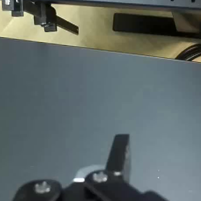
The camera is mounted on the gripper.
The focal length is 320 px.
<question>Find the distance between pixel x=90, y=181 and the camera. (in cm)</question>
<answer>around 11.3 centimetres</answer>
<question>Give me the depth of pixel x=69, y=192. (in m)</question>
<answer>around 0.117 metres</answer>
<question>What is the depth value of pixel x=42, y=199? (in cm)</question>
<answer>around 10.4 centimetres</answer>
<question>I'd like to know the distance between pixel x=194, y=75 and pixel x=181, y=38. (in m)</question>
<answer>around 0.823 metres</answer>
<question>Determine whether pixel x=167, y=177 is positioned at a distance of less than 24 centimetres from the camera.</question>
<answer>no</answer>
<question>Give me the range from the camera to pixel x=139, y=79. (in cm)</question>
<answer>around 56.5 centimetres</answer>
